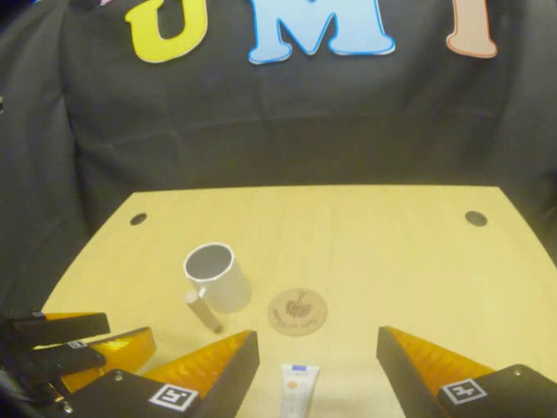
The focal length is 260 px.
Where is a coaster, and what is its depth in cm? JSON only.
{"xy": [297, 312], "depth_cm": 35.4}
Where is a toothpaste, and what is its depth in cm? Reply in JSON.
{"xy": [293, 410], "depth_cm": 23.1}
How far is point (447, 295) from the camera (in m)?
0.362
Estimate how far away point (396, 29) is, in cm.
46.3
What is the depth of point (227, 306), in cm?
34.6
